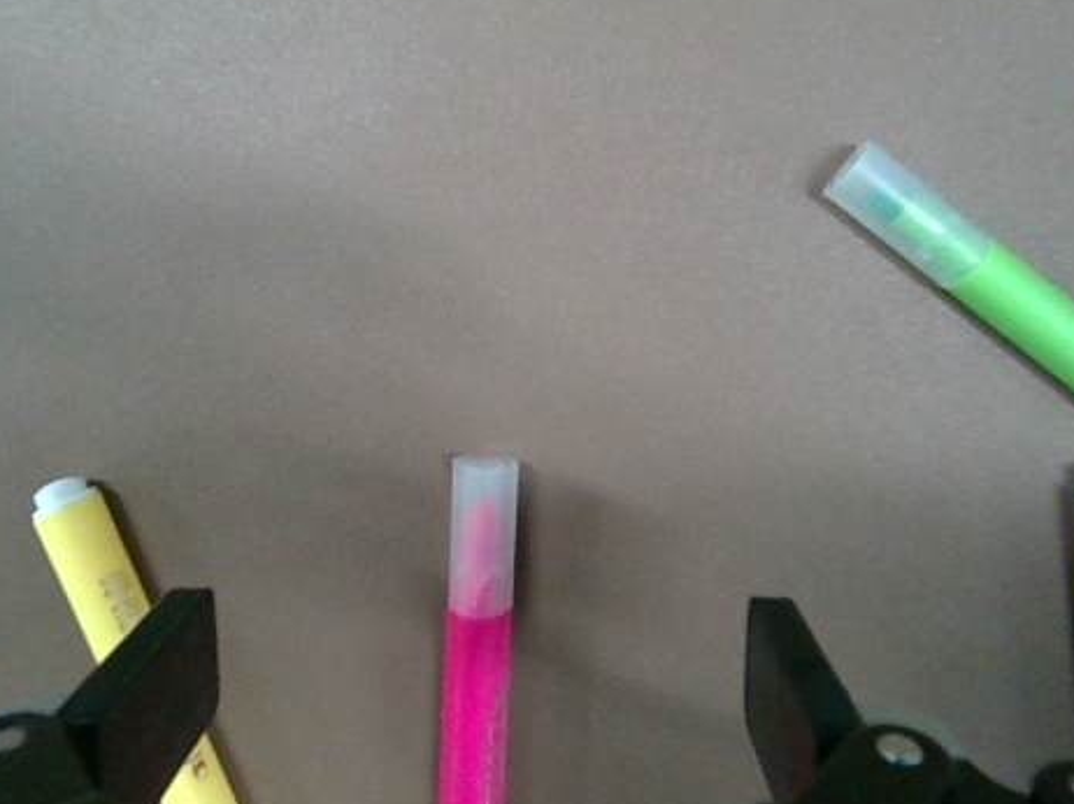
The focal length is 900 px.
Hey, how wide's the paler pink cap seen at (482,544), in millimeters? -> 14 mm.
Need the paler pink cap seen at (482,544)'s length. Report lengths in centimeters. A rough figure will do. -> 4 cm.
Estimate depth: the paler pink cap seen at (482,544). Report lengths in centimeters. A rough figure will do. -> 21 cm.
